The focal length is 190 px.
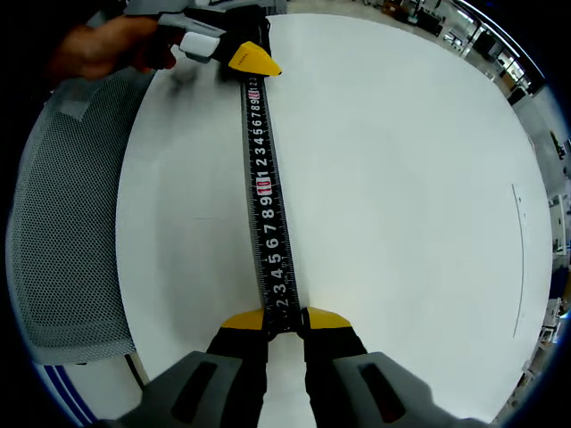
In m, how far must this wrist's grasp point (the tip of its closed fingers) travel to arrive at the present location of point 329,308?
0.03

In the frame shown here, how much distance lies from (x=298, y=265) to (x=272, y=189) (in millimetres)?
56

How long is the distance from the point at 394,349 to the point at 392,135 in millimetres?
199

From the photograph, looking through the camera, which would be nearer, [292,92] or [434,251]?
[434,251]

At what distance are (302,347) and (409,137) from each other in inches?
8.46

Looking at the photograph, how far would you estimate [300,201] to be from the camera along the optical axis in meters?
0.14

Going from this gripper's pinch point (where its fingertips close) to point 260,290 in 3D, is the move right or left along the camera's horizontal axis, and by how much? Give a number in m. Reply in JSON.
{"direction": "left", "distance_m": 0.023}

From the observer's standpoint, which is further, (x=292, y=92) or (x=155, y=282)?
(x=292, y=92)

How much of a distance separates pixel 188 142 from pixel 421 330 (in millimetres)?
281

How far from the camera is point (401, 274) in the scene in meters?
0.13

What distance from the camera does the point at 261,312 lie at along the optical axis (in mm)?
100

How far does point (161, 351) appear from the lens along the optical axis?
118 millimetres

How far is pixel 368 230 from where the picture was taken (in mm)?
135

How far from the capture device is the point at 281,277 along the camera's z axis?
0.11 metres

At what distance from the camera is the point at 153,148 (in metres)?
0.15

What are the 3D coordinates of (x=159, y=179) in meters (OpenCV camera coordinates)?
(-0.123, -0.039, 0.147)

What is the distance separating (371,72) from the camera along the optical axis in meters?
0.17

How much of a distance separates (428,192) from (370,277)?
9.8cm

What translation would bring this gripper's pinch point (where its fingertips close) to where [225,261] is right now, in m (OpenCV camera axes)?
(-0.051, -0.031, 0.007)

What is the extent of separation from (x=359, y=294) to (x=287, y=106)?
17.5 centimetres

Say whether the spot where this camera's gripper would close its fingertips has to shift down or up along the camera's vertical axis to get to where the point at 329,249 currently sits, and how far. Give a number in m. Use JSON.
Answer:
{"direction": "up", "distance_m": 0.041}

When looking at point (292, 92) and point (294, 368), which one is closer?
point (294, 368)

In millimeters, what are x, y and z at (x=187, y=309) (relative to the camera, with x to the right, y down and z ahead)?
(-82, 73, 126)

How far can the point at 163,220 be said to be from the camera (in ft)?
0.46

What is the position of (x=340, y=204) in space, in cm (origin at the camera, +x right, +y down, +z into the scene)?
(3.9, -1.2, 13.8)
